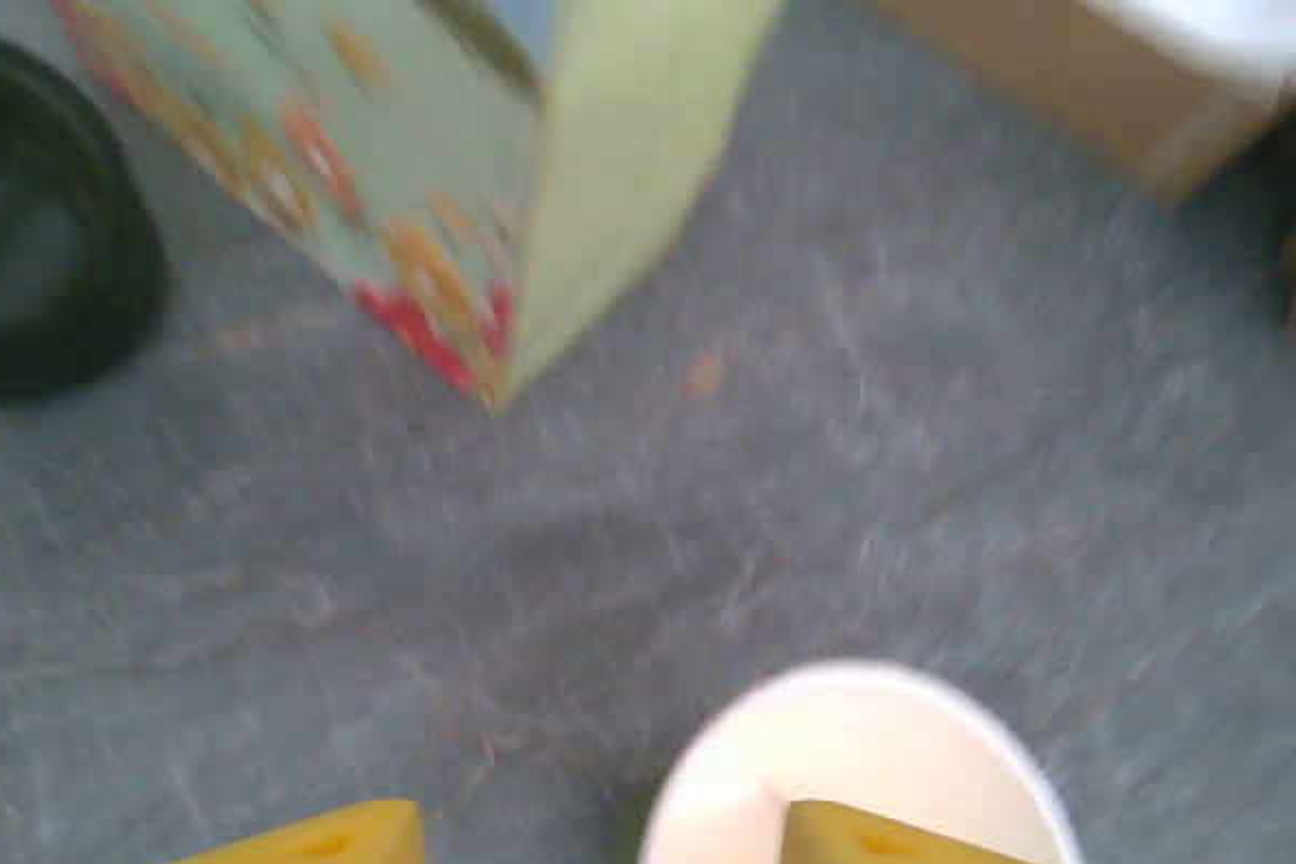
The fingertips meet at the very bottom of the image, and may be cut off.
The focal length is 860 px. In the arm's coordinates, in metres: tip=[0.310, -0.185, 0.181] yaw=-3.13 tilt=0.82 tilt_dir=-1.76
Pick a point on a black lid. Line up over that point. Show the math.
Black lid: at (1, 218)
Spot straight below the gripper: (488, 837)
Offset right in the image ~ -0.148 m
Offset up in the image ~ 0.169 m
Image right, in the arm's axes = (cos(yaw), sin(yaw)) = (cos(-3.13), sin(-3.13)) = (-1.000, -0.012)
Image up, in the arm's axes = (-sin(yaw), cos(yaw)) = (0.012, -1.000)
Move = offset right * image right + offset up * image up = -0.148 * (-1.000, -0.012) + 0.169 * (0.012, -1.000) = (0.150, -0.167) m
New position = tip + move = (0.310, -0.185) + (0.150, -0.167) = (0.460, -0.352) m
Length of the move = sqrt(0.150**2 + (-0.167)**2) = 0.224 m
Lined up already (within 0.02 m)? 0.224 >= 0.02, so no
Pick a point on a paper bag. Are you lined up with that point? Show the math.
Paper bag: at (534, 175)
Spot straight below the gripper: (488, 837)
Offset right in the image ~ -0.002 m
Offset up in the image ~ 0.136 m
Image right, in the arm's axes = (cos(yaw), sin(yaw)) = (cos(-3.13), sin(-3.13)) = (-1.000, -0.012)
Image up, in the arm's axes = (-sin(yaw), cos(yaw)) = (0.012, -1.000)
Move = offset right * image right + offset up * image up = -0.002 * (-1.000, -0.012) + 0.136 * (0.012, -1.000) = (0.004, -0.136) m
New position = tip + move = (0.310, -0.185) + (0.004, -0.136) = (0.314, -0.321) m
Length of the move = sqrt(0.004**2 + (-0.136)**2) = 0.136 m
Lined up (within 0.02 m)? 0.136 >= 0.02, so no
